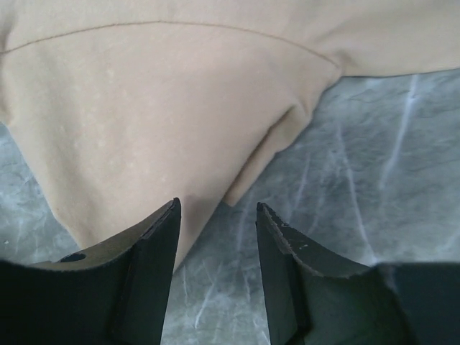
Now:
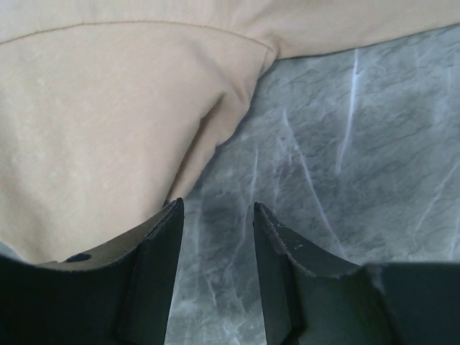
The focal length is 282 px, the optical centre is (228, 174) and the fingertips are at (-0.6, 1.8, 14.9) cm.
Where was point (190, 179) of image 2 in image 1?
[248, 182]
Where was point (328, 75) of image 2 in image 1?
[385, 97]
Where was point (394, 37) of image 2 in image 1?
[452, 67]
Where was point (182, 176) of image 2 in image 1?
[241, 178]
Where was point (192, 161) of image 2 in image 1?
[253, 165]
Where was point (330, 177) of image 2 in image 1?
[373, 192]
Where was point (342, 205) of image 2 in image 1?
[380, 219]
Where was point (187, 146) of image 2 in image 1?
[251, 151]
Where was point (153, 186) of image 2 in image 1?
[213, 184]
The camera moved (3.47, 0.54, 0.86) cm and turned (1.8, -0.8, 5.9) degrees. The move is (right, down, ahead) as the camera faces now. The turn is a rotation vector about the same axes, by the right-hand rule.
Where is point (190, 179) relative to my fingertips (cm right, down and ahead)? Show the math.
Same point in image 1: (248, 182)
Lens distortion: small
With the camera's turn undone = (248, 182) rotated by (-1.8, 0.8, -5.9) degrees = (253, 189)
Shift in x = 253 - 190 = 63 px
Pixels from centre = 253 - 228 = 25 px
Depth = (focal length * move right - pixels from centre * move ahead) / shift = (282 * 3.47 - 25 * 0.86) / 63 = (978.54 - 21.5) / 63 = 957.04 / 63 = 15.2 cm
Right of the camera = (x - centre x) * depth / focal length = (190 - 228) * 15.2 / 282 = -2.0 cm
Down from the camera = (y - centre y) * depth / focal length = (179 - 174) * 15.2 / 282 = 0.3 cm
From the fingertips = (right, down, depth) - fingertips = (-2.0, 0.3, 15.2) - (-0.6, 1.8, 14.9) = (-1.4, -1.5, 0.3) cm
Between the fingers? maybe
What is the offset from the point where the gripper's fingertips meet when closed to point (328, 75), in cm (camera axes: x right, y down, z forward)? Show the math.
Same point in image 1: (385, 97)
Lens distortion: small
With the camera's turn undone = (385, 97) rotated by (-1.8, 0.8, -5.9) degrees = (380, 90)
Shift in x = 380 - 328 = 52 px
Pixels from centre = 380 - 228 = 152 px
Depth = (focal length * move right - pixels from centre * move ahead) / shift = (282 * 3.47 - 152 * 0.86) / 52 = (978.54 - 130.72) / 52 = 847.82 / 52 = 16.3 cm
Right of the camera = (x - centre x) * depth / focal length = (328 - 228) * 16.3 / 282 = 5.8 cm
Down from the camera = (y - centre y) * depth / focal length = (75 - 174) * 16.3 / 282 = -5.7 cm
From the fingertips = (right, down, depth) - fingertips = (5.8, -5.7, 16.3) - (-0.6, 1.8, 14.9) = (6.4, -7.5, 1.4) cm
Between the fingers? no
